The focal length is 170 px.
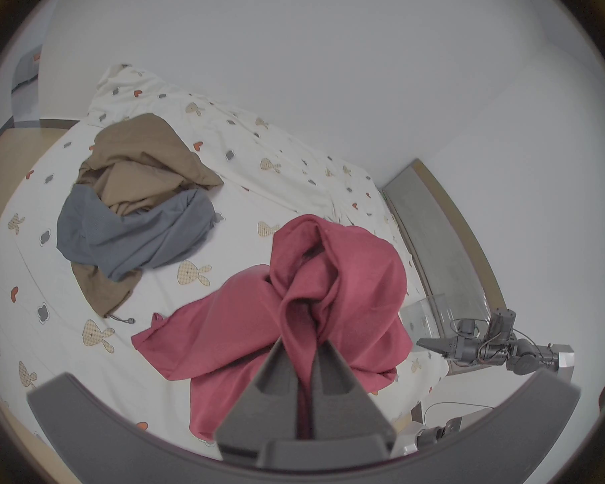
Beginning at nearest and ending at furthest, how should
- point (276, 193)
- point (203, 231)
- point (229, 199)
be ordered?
point (203, 231), point (229, 199), point (276, 193)

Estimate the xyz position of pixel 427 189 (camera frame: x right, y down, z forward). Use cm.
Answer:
(90.2, -37.8, 105.3)

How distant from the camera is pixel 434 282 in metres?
0.911

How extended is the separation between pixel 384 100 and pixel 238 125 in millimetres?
839

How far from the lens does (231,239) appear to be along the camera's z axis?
1.516 ft

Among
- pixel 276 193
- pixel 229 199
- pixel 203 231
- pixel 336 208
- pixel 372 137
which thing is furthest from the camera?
pixel 372 137

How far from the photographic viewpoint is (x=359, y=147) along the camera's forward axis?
1.049 meters

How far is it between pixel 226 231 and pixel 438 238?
119.6cm

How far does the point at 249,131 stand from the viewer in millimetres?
664

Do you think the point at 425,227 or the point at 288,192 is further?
the point at 425,227

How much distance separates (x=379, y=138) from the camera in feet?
3.279

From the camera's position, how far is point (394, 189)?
132.2 cm

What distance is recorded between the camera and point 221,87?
2.086 ft

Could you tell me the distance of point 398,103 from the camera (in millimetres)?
787

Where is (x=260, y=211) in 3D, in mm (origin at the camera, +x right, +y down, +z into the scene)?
(-143, -102, 573)

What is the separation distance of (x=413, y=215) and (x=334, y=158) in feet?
2.314

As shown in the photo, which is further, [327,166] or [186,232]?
[327,166]

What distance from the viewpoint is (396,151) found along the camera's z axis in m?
1.100

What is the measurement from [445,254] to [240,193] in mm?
1175

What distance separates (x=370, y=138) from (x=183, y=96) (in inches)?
42.91

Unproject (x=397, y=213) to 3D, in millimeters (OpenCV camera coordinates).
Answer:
(754, -225, 1265)

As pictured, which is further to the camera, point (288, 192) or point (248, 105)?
point (248, 105)

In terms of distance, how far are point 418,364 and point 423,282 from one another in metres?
0.544
